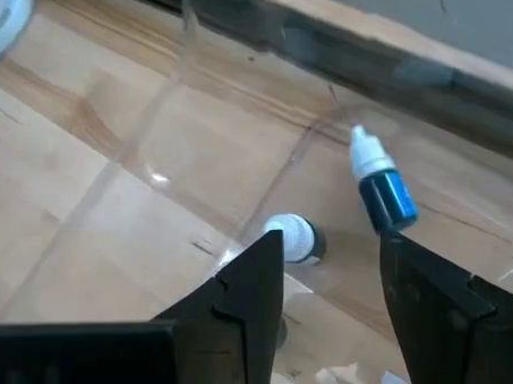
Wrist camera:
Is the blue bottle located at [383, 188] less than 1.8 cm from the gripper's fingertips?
No
